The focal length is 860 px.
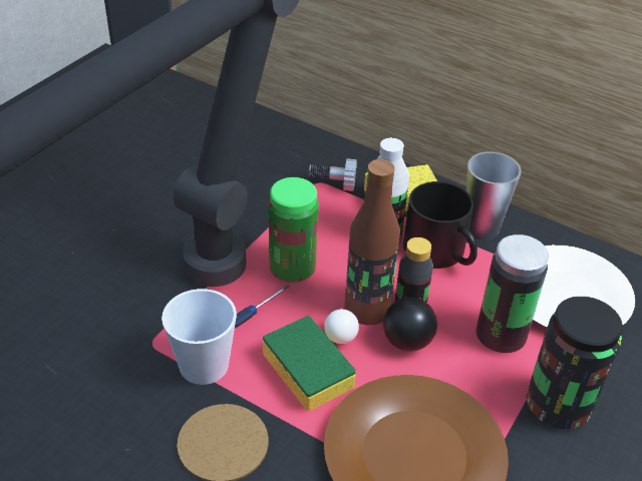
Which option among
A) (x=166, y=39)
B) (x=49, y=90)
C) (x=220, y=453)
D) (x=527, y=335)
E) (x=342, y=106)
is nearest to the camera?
(x=49, y=90)

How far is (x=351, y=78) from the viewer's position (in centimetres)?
159.1

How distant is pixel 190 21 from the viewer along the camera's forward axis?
0.893m

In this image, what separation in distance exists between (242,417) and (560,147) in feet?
2.474

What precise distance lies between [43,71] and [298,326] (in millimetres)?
747

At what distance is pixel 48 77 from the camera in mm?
1498

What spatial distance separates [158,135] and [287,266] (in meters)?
0.397

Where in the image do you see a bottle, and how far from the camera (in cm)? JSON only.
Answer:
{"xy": [415, 271], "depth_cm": 105.3}

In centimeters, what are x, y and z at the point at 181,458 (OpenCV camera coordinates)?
(-15.3, 23.9, 93.6)

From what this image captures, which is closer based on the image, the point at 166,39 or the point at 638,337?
the point at 166,39

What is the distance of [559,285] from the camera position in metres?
1.153

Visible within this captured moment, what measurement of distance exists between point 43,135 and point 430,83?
0.861 meters

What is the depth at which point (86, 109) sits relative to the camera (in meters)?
0.814

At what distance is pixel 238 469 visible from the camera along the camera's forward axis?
0.928m

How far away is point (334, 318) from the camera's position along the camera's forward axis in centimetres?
104.7

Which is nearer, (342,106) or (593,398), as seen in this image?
(593,398)

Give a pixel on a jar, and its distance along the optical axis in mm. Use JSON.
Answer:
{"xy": [293, 229], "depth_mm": 1075}

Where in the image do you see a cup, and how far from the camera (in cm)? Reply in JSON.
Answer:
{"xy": [491, 193], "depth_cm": 115.2}

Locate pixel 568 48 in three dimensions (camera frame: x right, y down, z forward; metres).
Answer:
(0.381, -0.296, 1.319)

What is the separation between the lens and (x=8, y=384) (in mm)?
1008
